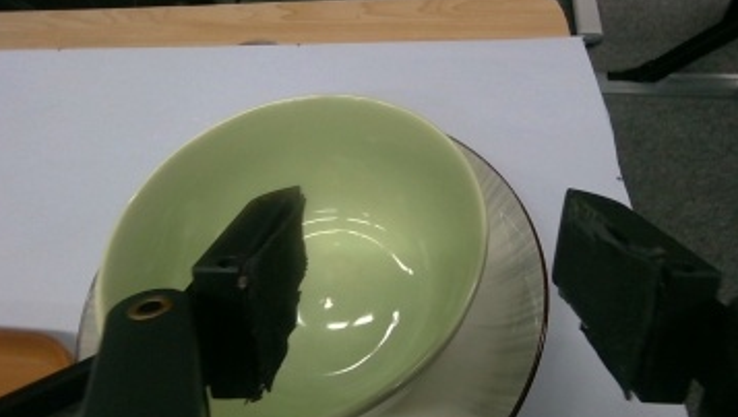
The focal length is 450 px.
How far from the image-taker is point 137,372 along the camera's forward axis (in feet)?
0.19

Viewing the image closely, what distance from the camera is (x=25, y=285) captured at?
0.767 ft

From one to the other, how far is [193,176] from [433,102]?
0.16 meters

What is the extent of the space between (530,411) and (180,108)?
27.4 centimetres

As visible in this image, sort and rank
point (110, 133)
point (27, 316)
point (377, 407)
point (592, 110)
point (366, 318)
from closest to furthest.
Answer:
point (377, 407) → point (366, 318) → point (27, 316) → point (592, 110) → point (110, 133)

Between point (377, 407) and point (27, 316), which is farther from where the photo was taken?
point (27, 316)

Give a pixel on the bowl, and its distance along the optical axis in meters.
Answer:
(362, 221), 0.202 meters

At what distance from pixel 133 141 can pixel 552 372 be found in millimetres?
274

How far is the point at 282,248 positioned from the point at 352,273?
12.2 centimetres

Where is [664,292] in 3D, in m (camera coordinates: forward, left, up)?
(0.065, -0.044, -0.013)

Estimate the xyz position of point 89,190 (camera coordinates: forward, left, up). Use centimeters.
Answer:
(27.0, 16.4, 1.0)

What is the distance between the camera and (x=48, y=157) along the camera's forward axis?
29.2 centimetres

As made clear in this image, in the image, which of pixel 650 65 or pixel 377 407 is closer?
pixel 377 407

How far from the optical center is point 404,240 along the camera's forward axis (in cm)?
19.3

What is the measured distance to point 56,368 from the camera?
0.20 m

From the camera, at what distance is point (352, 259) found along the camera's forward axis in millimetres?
206

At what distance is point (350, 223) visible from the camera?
0.20 m

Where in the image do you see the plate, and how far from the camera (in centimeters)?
[511,294], 17.5 centimeters

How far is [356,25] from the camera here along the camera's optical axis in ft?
1.22
